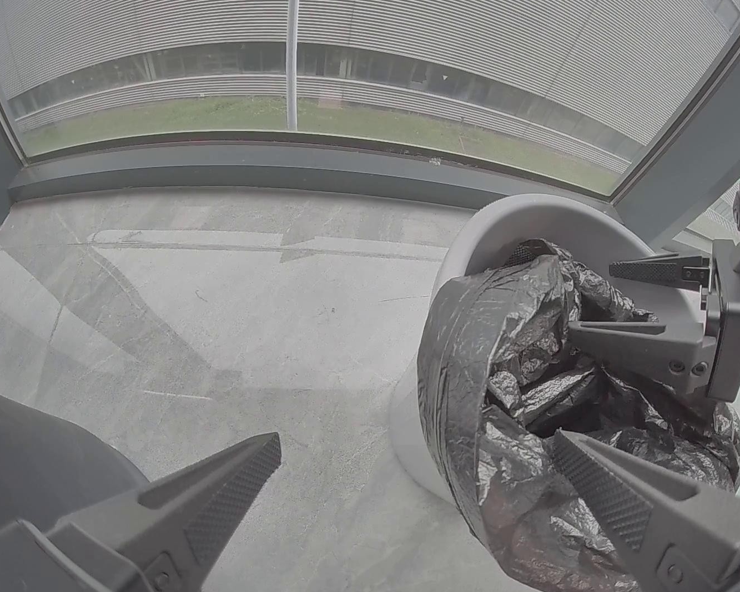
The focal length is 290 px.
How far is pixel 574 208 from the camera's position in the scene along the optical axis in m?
0.159

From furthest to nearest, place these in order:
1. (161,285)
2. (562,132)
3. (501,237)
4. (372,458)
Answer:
(562,132) > (161,285) > (372,458) > (501,237)

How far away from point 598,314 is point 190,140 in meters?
0.620

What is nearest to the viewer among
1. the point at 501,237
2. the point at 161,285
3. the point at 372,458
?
the point at 501,237

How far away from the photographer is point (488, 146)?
1.584 feet

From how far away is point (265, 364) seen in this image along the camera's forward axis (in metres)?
0.326

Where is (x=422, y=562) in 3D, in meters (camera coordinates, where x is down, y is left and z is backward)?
(0.281, -0.044, -0.232)

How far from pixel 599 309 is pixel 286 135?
1.672 feet

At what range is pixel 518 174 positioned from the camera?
0.506 metres

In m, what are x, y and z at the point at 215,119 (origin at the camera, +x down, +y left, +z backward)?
(-0.302, 0.278, -0.432)

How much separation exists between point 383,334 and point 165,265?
0.323 metres

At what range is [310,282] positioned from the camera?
0.386 metres

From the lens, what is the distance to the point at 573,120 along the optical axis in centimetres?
40.9

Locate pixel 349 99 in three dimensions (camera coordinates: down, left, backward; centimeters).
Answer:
(-32.0, 4.2, -41.9)

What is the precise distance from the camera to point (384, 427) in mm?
305

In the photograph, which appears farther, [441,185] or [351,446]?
[441,185]

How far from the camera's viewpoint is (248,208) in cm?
43.6

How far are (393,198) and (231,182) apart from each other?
0.904 ft

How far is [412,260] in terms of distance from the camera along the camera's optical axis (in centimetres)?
42.5

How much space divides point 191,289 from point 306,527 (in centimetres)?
31.5

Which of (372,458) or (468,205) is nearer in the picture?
(372,458)

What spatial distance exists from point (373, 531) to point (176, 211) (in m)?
0.517

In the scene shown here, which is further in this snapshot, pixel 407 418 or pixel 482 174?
pixel 482 174
